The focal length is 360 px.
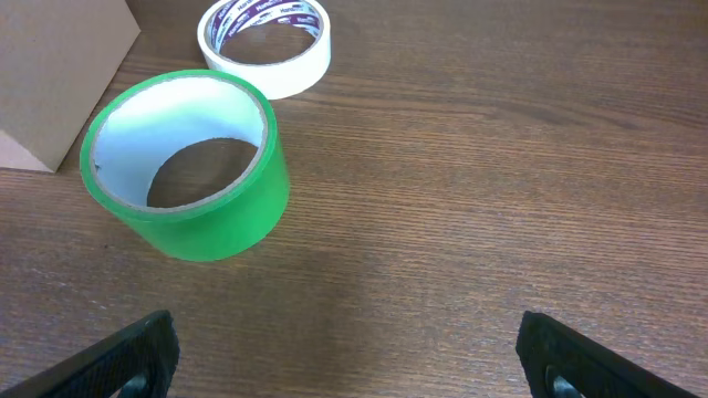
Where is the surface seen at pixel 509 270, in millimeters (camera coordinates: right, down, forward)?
(85, 39, 192)

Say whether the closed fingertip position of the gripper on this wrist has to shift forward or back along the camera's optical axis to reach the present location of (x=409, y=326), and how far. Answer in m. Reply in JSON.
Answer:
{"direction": "forward", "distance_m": 0.082}

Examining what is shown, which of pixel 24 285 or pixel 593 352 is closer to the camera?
pixel 593 352

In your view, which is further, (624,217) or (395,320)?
(624,217)

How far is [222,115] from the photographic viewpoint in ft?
0.688

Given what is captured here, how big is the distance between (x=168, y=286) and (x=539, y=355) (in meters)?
0.169

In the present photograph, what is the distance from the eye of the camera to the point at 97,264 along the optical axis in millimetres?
187

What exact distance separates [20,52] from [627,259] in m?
0.332

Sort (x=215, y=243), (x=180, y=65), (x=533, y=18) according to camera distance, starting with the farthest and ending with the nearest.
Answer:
(x=533, y=18) > (x=180, y=65) > (x=215, y=243)

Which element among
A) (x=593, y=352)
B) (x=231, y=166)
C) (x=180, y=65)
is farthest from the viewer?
(x=180, y=65)

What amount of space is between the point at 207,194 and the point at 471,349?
0.165 metres

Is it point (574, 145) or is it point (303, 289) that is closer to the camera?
point (303, 289)

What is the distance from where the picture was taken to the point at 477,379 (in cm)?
16.6

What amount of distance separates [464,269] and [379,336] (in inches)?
2.26

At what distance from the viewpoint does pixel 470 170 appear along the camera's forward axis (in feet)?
0.727

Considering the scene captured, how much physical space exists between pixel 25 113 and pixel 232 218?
0.419 ft

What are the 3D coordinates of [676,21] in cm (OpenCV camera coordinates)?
(27.5, -14.9, 30.1)

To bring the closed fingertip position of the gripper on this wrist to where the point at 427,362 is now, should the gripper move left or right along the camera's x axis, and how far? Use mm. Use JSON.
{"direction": "right", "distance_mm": 36}

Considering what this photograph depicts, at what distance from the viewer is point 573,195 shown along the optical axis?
0.706 ft

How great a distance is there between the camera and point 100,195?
0.494 feet

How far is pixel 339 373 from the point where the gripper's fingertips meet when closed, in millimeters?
85

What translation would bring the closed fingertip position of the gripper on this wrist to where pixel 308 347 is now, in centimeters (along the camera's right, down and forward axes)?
(-2.0, 3.7, 7.6)

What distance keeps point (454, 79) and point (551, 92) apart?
70 millimetres

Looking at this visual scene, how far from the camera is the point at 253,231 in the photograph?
0.185 m

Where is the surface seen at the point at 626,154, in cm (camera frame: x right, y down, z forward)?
(18.0, -2.8, 23.2)

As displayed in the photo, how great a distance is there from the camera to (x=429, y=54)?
27.2 cm

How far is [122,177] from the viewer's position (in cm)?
18.2
